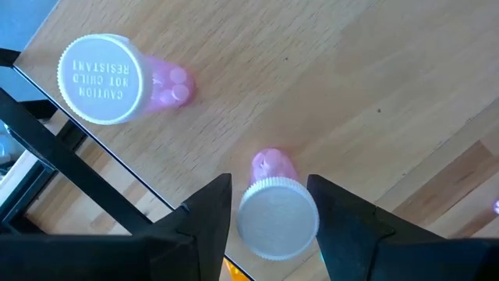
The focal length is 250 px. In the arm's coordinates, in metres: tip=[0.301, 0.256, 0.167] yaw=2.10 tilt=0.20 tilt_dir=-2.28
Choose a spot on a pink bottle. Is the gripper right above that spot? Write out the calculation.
Pink bottle: at (274, 211)
Spot straight below the gripper: (274, 186)
Error right in the image ≈ 0.000 m
Error up in the image ≈ 0.004 m
Image right, in the arm's axes = (cos(yaw), sin(yaw)) = (cos(2.10), sin(2.10)) = (-0.505, 0.863)
Image up, in the arm's axes = (-sin(yaw), cos(yaw)) = (-0.863, -0.505)
Move = error right × image right + error up × image up = 0.000 × (-0.505, 0.863) + 0.004 × (-0.863, -0.505) = (-0.003, -0.002) m
Goal = tip + move = (0.301, 0.256) + (-0.003, -0.002) = (0.298, 0.254) m
Length of the move = √((-0.003)² + (-0.002)²) = 0.004 m
Lined up (within 0.02 m)? 0.004 < 0.02, so yes
